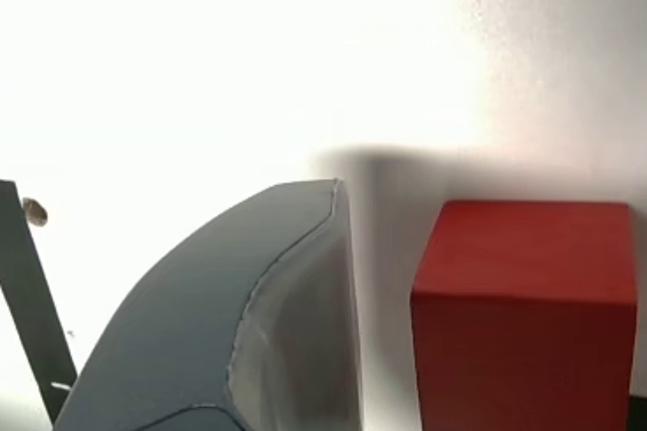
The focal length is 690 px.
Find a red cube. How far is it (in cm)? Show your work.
Position in the image: (526, 292)
Edge pixels: (413, 331), (633, 334)
Apparent size = sqrt((633 - 413)^2 + (334 - 331)^2) = 220 px
Actual size ≈ 3.9 cm
Depth = focal length * actual size / apparent size = 690 * 3.9 / 220 = 12.2 cm
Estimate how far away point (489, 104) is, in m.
0.147
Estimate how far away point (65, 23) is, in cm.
16.7
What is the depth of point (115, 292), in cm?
21.1
